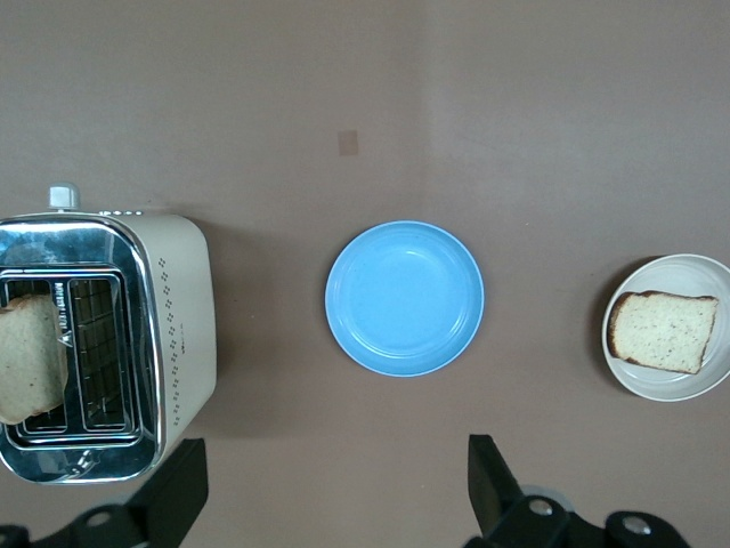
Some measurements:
The real-world width of the blue plate is close to 20.0 centimetres.
